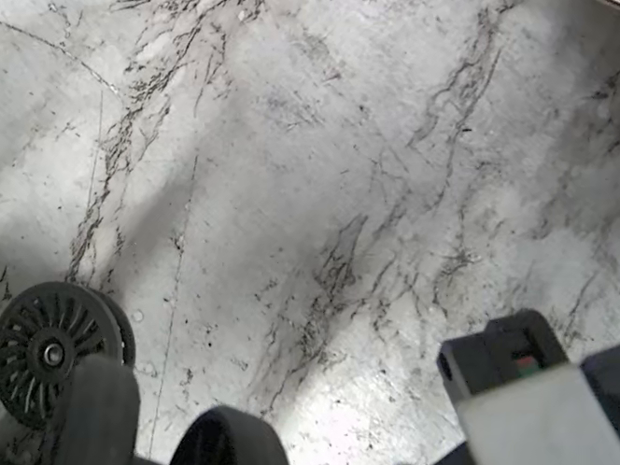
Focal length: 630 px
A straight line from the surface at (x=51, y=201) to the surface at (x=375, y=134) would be 16 centimetres long.
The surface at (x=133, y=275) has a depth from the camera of 28 centimetres.
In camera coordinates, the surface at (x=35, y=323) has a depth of 21 centimetres.
